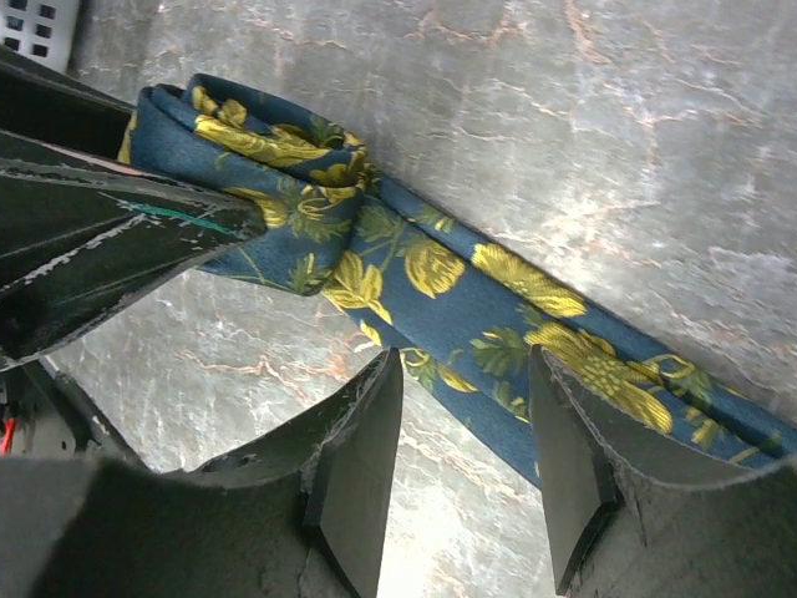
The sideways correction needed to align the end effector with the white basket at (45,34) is 0.226 m to the left.
